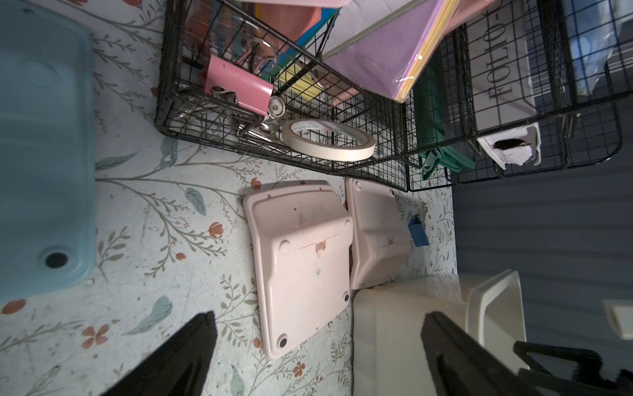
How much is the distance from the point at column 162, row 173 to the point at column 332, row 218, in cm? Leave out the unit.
15.5
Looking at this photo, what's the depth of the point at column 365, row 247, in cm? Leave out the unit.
28.0
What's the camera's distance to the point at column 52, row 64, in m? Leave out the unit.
0.105
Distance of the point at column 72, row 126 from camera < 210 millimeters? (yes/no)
yes
